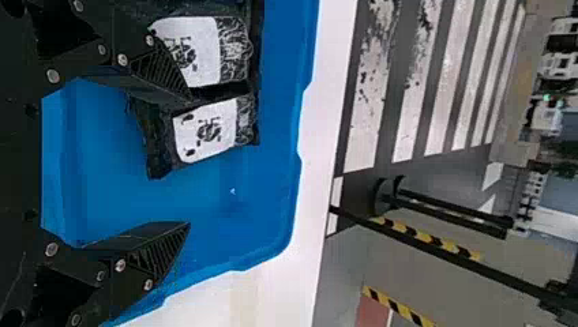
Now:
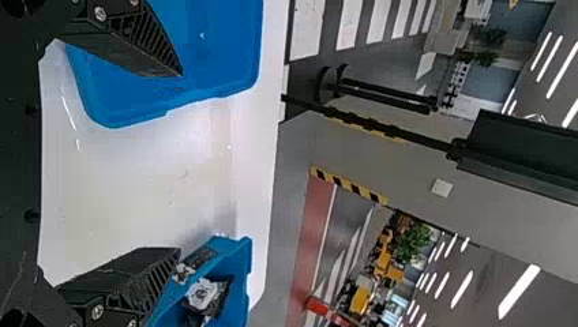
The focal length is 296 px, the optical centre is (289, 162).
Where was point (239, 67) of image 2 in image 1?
[269, 229]
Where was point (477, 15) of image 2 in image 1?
[547, 127]
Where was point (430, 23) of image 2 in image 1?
[493, 135]
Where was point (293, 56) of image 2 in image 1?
[347, 169]
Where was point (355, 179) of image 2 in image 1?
[415, 308]
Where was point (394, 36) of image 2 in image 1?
[455, 147]
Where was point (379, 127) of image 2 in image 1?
[443, 255]
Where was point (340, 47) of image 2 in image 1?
[396, 159]
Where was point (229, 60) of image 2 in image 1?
[259, 220]
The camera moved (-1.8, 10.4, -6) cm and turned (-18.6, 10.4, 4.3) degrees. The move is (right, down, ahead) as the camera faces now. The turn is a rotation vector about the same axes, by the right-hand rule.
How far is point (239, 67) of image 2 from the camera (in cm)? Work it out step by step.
Same point in image 1: (269, 229)
Lens distortion: small
Without the rotation = (269, 229) rotated by (18.6, -10.4, -4.3) degrees = (216, 135)
Shift in y = 135 - 67 = 68 px
Pixels from centre = 135 - 162 = -27 px
Depth = (focal length * move down - pixels from centre * move ahead) / shift = (296 * 10.4 - (-27) * (-6)) / 68 = (3078.4 - 162) / 68 = 2916.4 / 68 = 42.9 cm
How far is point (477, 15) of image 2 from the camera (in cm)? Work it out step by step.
Same point in image 1: (547, 127)
Lens distortion: small
Without the rotation = (547, 127) rotated by (18.6, -10.4, -4.3) degrees = (477, 16)
Shift in y = 16 - 15 = 1 px, too small to triangulate
Depth ~ 751.5 cm
